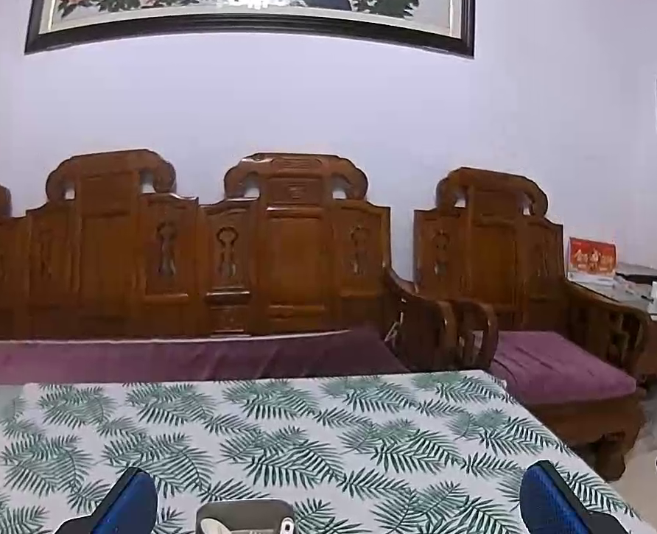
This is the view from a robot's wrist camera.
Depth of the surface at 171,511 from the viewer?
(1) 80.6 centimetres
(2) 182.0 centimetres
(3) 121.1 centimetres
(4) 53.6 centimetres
(4)

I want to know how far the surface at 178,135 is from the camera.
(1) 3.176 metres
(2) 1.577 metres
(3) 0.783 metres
(2)

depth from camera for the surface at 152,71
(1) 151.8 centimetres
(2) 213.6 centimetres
(1)

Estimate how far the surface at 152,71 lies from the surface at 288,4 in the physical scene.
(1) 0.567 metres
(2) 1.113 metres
(1)

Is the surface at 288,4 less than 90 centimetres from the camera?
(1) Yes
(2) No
(2)

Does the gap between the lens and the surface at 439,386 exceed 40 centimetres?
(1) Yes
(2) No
(1)

